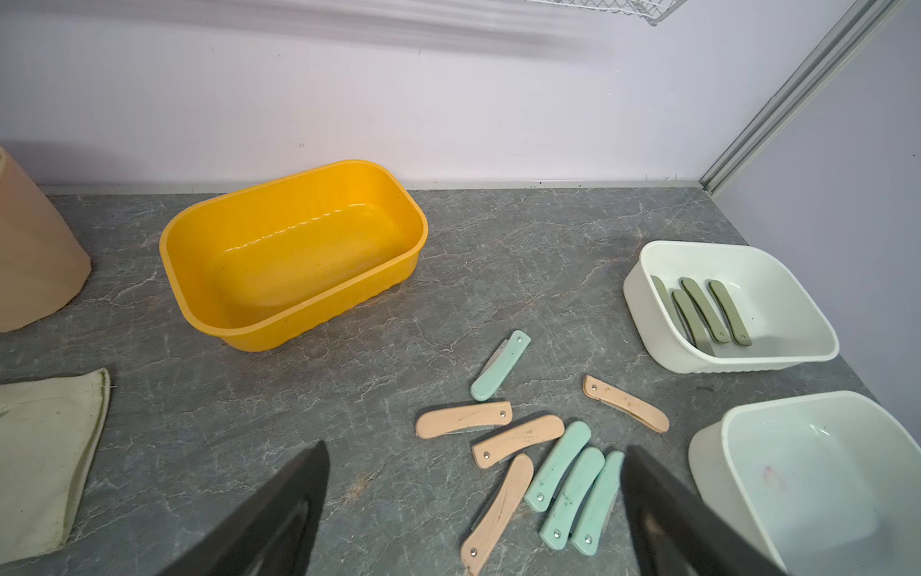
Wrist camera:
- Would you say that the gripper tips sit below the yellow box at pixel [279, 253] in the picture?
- yes
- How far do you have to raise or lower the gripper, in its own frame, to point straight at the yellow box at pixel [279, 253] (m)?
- 0.059 m down
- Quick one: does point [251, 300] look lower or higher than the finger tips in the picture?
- higher
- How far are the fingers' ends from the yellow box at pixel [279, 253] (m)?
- about 0.385 m
